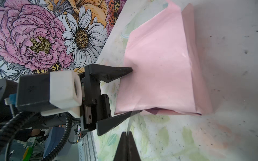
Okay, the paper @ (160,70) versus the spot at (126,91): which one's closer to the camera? The paper @ (160,70).
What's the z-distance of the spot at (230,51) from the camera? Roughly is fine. 14 cm.
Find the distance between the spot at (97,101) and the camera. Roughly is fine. 17 cm.
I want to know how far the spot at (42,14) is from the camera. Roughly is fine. 48 cm.
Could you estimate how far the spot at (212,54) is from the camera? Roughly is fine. 16 cm.
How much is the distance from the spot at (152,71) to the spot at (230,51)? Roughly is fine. 13 cm.
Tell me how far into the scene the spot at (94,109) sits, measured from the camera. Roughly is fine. 17 cm.
